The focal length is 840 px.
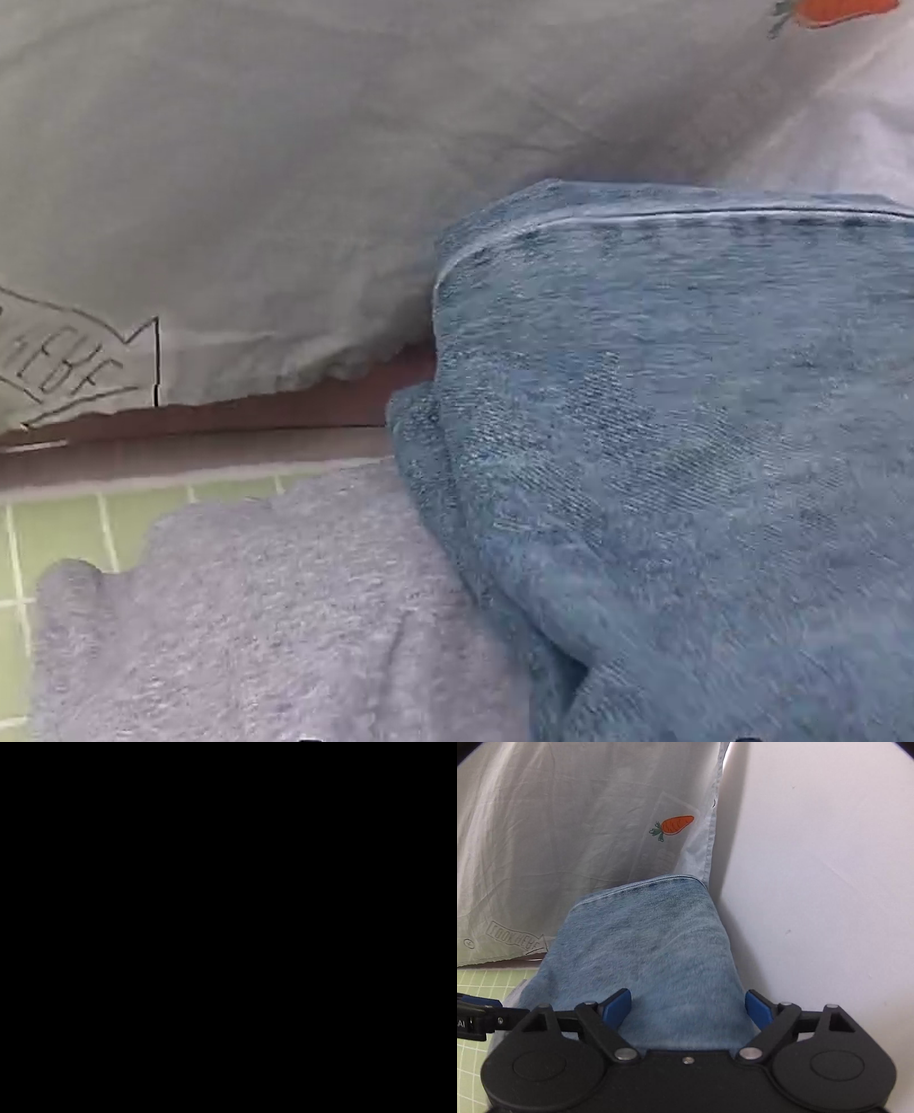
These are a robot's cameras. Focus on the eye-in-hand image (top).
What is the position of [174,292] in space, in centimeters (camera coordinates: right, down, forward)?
(-9.4, -2.9, 27.4)

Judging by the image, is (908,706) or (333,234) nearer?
(908,706)

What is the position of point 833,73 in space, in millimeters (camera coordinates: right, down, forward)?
(153, -134, 320)

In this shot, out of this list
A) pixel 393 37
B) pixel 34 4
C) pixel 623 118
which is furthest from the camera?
pixel 623 118

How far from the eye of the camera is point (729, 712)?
137 mm

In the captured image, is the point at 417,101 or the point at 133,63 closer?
the point at 133,63

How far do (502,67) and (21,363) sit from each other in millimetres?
182

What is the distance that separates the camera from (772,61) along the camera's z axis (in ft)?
1.00

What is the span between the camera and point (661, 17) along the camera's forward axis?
26.8 cm

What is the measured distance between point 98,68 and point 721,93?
0.22 meters

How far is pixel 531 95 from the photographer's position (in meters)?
0.27

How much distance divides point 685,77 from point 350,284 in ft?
0.47

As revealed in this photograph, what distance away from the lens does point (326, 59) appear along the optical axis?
0.762ft

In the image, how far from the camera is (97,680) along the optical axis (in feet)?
0.61

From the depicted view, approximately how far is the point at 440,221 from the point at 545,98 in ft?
0.19

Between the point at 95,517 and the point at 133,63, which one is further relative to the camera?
the point at 95,517

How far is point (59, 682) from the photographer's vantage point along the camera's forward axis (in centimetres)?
19.0

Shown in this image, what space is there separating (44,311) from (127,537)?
99mm

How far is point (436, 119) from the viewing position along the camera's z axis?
267mm

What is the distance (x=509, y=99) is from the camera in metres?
0.27

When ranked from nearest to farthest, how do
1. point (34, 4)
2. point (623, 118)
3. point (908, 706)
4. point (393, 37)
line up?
1. point (908, 706)
2. point (34, 4)
3. point (393, 37)
4. point (623, 118)

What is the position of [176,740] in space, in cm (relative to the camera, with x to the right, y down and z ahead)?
(-6.4, 7.8, 16.6)

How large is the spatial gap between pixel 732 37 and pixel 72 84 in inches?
8.73
